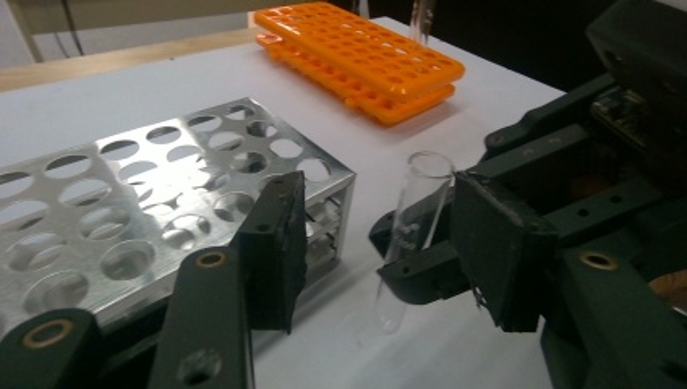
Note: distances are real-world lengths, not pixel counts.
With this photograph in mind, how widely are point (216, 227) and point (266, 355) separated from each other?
80 millimetres

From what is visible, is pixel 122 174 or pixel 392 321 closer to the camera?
pixel 122 174

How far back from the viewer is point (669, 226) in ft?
0.322

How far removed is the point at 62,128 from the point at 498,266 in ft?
1.184

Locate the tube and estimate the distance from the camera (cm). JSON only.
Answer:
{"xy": [410, 235], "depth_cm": 13.1}

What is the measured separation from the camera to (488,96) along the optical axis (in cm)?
44.7

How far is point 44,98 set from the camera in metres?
0.331

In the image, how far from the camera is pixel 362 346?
0.640 ft

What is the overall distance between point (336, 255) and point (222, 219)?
0.093 metres

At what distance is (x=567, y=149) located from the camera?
13.9 cm

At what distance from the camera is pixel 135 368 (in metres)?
0.062

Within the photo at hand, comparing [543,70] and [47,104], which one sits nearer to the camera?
[47,104]

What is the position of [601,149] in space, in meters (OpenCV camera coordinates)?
(0.100, -0.017, 0.135)

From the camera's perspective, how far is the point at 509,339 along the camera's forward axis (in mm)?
207

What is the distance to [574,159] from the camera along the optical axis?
0.466ft

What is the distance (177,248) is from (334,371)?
4.06 inches

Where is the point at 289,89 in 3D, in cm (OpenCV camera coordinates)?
(-6.1, -11.8, 39.7)

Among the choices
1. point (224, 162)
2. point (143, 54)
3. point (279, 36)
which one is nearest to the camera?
point (224, 162)
